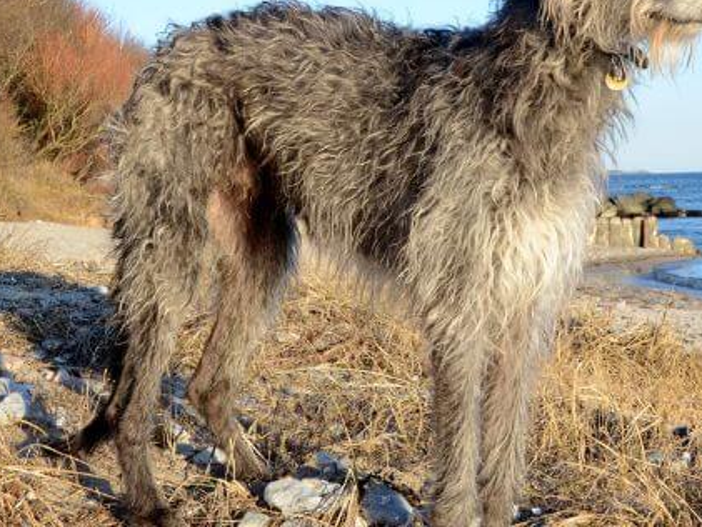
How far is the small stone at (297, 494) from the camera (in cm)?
430.5
